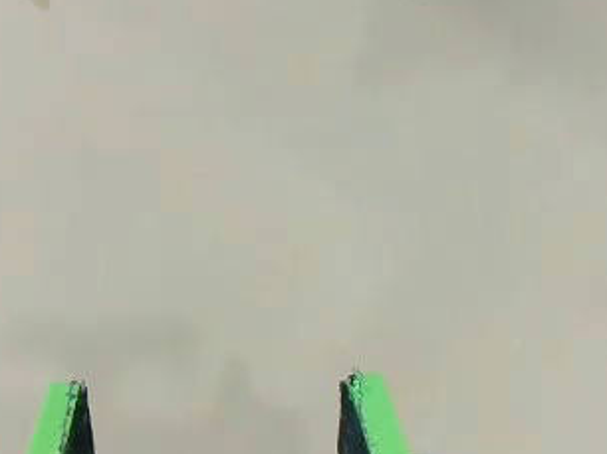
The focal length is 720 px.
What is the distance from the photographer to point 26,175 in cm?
29.3

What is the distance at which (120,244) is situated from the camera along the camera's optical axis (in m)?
0.297

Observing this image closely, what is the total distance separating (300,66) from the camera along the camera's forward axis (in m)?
0.309

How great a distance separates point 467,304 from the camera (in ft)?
1.028

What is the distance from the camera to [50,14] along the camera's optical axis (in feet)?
0.976

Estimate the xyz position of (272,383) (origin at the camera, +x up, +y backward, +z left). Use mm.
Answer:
(-67, -302, 12)

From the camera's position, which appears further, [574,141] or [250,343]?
[574,141]

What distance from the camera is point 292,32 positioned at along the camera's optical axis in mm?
310

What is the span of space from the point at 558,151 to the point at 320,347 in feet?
0.466

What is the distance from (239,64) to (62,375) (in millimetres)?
155

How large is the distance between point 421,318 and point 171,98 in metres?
0.144

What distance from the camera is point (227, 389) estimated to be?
0.982ft

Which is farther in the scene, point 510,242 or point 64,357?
point 510,242

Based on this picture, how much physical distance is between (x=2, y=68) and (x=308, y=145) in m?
0.140

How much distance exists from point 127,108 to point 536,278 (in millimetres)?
197

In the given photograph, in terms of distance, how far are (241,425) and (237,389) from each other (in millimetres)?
16

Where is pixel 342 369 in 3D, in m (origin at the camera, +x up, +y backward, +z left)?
(-0.061, -0.305, -0.017)

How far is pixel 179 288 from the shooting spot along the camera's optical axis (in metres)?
0.299

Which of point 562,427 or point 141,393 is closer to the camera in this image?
point 141,393

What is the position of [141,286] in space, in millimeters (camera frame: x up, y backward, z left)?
(-25, -297, 68)

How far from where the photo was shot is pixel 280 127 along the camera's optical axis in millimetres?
307
